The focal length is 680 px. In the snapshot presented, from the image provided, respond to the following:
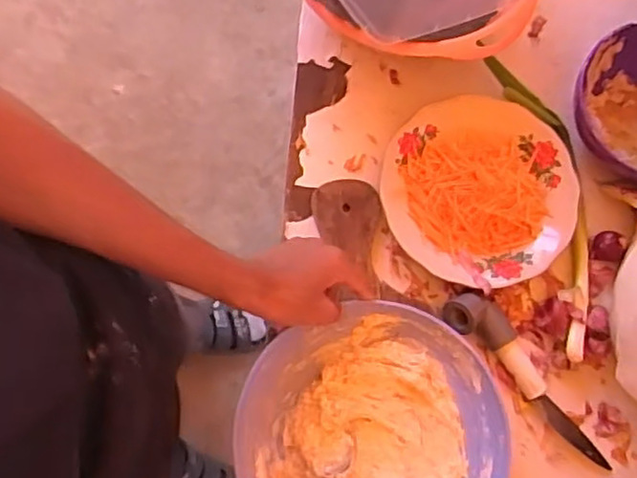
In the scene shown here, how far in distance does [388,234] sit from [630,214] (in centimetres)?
22.6

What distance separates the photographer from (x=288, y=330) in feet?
1.902

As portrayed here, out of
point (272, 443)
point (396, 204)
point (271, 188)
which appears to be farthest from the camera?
point (271, 188)

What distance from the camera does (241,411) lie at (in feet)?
1.826

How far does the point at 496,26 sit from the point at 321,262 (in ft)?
0.875

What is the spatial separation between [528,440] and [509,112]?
30.3cm

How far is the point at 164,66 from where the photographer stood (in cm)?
144.4

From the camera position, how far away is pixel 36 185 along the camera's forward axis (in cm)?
36.2

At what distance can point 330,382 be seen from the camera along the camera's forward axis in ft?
1.880

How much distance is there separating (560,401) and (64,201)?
463 mm

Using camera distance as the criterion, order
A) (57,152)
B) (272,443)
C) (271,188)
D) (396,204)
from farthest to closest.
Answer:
(271,188) > (396,204) > (272,443) > (57,152)

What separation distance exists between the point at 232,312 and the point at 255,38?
61.4 centimetres

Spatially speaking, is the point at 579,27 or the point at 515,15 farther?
the point at 579,27

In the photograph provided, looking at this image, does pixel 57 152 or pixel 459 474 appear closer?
pixel 57 152

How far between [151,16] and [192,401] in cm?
81.8

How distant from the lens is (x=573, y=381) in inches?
24.27

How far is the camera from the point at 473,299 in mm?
598

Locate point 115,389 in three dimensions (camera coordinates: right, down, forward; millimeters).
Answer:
(-114, 84, 378)

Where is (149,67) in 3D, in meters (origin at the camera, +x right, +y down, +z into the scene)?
(-0.358, -0.364, 1.433)

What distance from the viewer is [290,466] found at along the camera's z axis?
1.844 feet

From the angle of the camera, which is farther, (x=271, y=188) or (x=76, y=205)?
(x=271, y=188)

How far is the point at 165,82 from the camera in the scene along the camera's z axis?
1.431 metres

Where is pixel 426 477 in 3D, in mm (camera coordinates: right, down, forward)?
(90, 199, 564)
